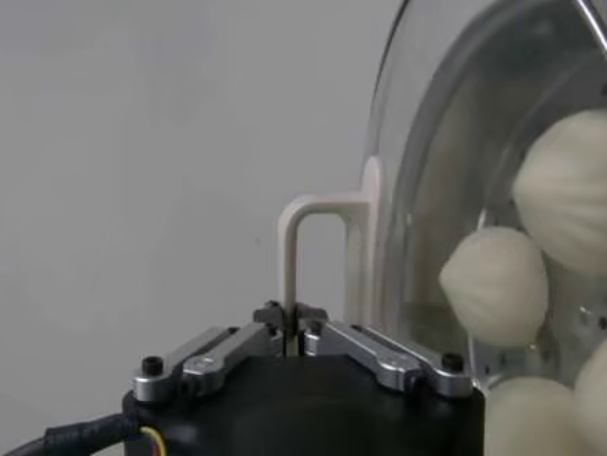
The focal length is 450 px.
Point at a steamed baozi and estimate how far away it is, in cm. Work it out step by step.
Pixel: (494, 278)
Edges: (493, 228), (493, 345)
Size in the image = 345 − 228 = 117 px
Physical size ≈ 7.3 cm
Distance = focal length × physical size ÷ size in the image = 450 × 7.3 ÷ 117 = 28.1 cm
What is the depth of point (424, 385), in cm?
15.7
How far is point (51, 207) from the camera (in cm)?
58.8
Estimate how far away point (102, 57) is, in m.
0.551
